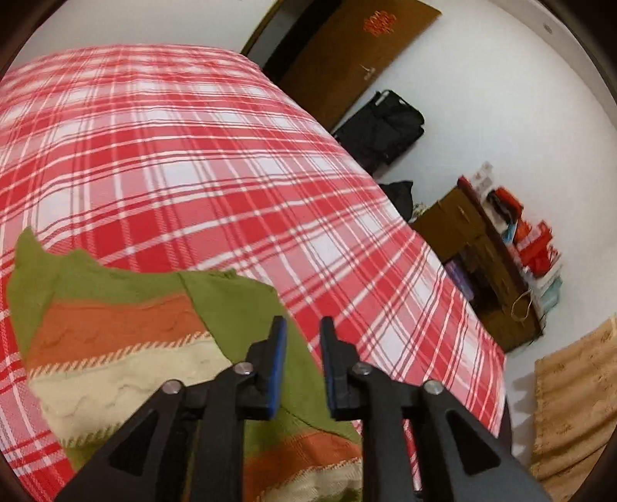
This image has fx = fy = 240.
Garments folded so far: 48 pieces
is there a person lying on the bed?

No, nobody's there.

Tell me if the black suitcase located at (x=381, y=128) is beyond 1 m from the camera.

Yes.

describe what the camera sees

A black two-jaw gripper is over a green, orange and cream garment on a red and white plaid bed cover, with a brown door, black bags and a cluttered wooden cabinet behind.

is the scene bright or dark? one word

Bright

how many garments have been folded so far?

48 pieces have been folded so far.

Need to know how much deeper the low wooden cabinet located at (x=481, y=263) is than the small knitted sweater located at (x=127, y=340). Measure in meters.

1.014

